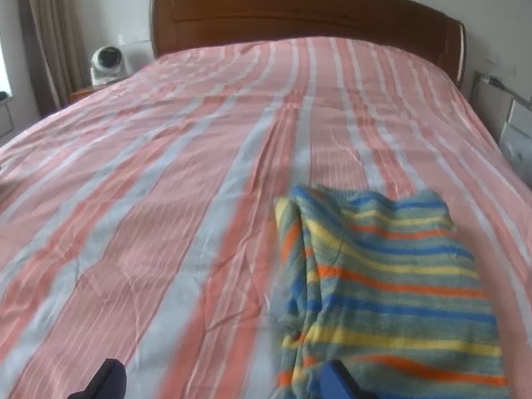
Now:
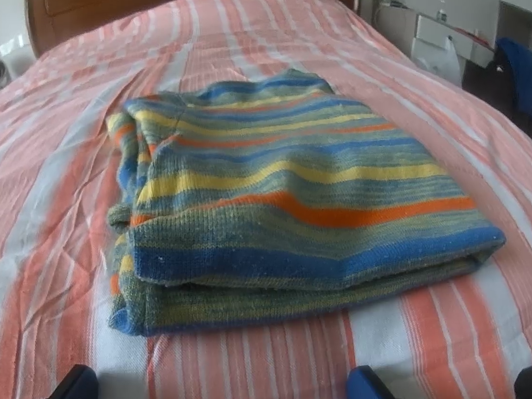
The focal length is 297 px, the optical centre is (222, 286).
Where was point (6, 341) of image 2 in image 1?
[193, 335]
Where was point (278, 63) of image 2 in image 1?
[387, 151]
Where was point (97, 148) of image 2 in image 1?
[254, 207]
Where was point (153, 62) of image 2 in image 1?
[282, 115]
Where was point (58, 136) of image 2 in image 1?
[213, 178]
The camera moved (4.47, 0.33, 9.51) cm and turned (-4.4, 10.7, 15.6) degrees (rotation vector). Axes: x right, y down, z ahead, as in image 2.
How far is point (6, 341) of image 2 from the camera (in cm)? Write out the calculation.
In image 1: (193, 335)
Lens distortion: too large to triangulate
Estimated depth ≈ 10.2 cm
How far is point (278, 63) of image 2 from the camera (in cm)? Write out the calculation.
In image 1: (387, 151)
Lens distortion: too large to triangulate
Estimated depth ≈ 36.3 cm
